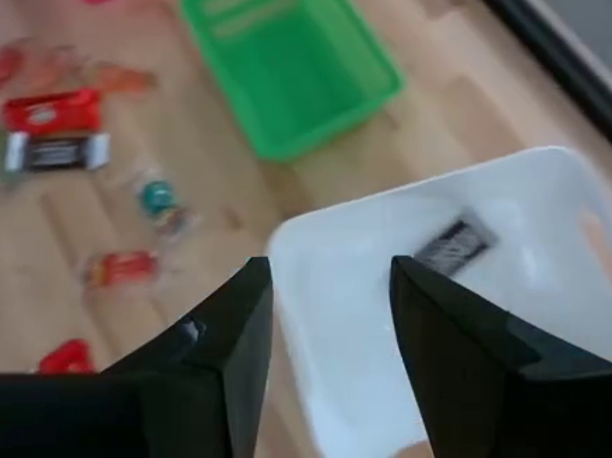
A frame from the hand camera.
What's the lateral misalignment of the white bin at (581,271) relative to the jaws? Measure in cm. About 16.7 centimetres right.
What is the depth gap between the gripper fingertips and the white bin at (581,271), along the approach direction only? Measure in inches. That'd be 6.2 inches.
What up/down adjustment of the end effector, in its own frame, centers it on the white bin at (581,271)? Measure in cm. It's 8.4 centimetres down in the gripper's frame.
